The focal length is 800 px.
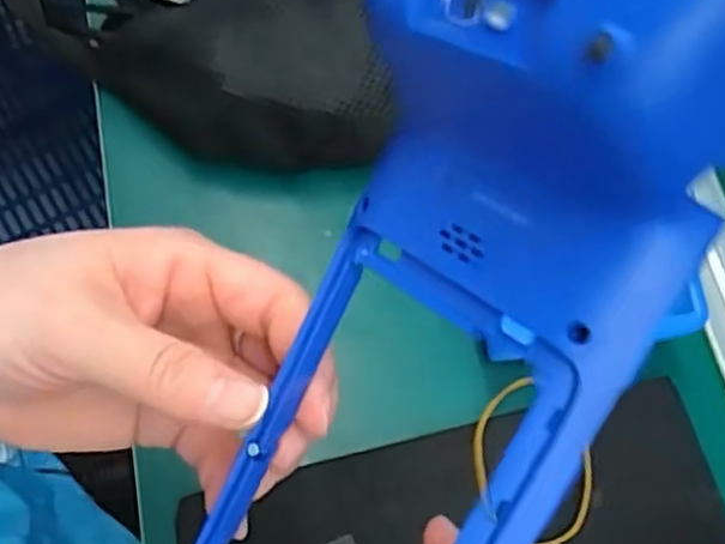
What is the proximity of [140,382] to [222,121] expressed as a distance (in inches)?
9.58

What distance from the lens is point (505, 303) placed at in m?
0.160

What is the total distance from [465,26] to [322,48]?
0.897ft

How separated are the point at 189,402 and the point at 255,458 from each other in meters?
0.023

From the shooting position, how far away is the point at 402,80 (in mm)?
162

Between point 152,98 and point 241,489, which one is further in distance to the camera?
point 152,98

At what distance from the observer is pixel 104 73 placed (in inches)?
17.85

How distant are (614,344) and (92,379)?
0.133m

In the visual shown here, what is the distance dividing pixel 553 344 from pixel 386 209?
5.2 centimetres

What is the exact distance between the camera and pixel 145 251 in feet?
0.738

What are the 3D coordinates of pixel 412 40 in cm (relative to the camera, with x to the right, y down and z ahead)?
(0.9, -4.3, 15.1)

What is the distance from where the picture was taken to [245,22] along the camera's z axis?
0.417 metres

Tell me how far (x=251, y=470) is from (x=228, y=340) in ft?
0.148

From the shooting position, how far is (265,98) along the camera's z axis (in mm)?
407

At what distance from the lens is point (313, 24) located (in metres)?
0.412

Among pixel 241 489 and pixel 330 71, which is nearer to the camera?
pixel 241 489

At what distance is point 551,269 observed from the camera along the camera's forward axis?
15.3cm

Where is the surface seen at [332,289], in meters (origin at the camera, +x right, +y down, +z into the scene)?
(-0.008, 0.004, 0.195)

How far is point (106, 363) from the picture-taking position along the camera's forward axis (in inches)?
8.06

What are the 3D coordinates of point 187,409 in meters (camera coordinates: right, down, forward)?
(-0.046, 0.036, 0.206)
